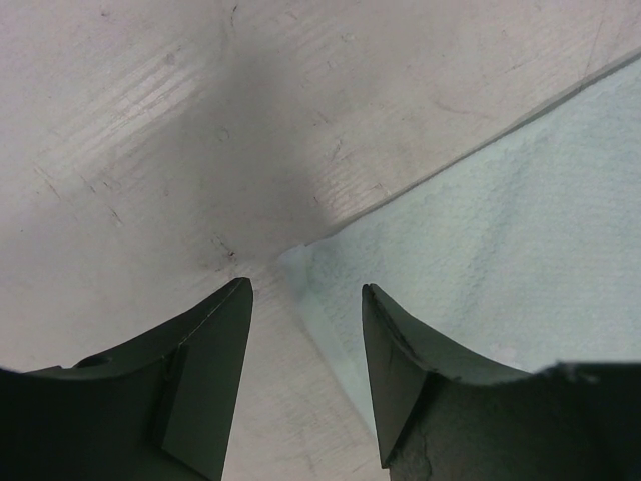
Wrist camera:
(1) Can you measure the spot at pixel (327, 333) to the spot at pixel (177, 207)?
(1) 88 mm
(2) 57 mm
Solution: (1) 88 mm
(2) Can you measure the spot at pixel (88, 198) to the spot at pixel (98, 188)?
Solution: 5 mm
(3) Can you measure the spot at pixel (216, 173) to the spot at pixel (145, 284)?
(1) 28 mm
(2) 14 mm
(3) 55 mm
Solution: (3) 55 mm
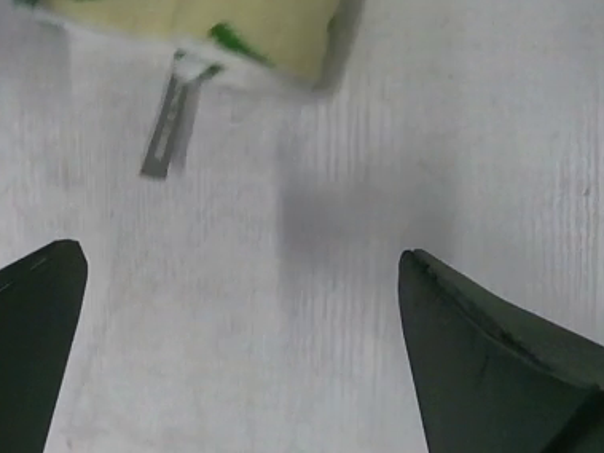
(4) Can you measure the spot at pixel (488, 150) to the spot at pixel (249, 137)?
(1) 178 mm
(2) 92 mm
Solution: (2) 92 mm
(5) Can you measure the spot at pixel (351, 192) to the spot at pixel (397, 153)?
Solution: 23 mm
(6) Can you measure the spot at pixel (126, 409) to the spot at pixel (144, 211)?
(1) 91 mm
(2) 327 mm
(3) 172 mm
(4) 622 mm
Solution: (1) 91 mm
